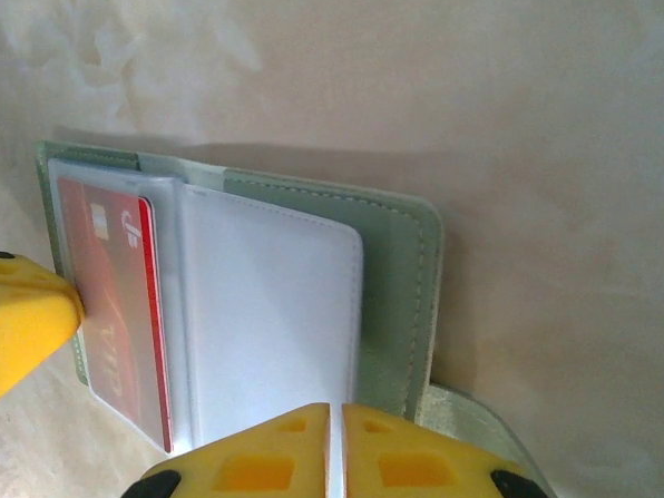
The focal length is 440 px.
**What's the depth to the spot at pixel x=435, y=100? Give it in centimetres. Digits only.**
8.3

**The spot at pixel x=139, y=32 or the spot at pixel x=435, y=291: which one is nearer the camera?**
spot at pixel x=435, y=291

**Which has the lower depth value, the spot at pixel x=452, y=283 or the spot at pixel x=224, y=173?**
spot at pixel x=452, y=283

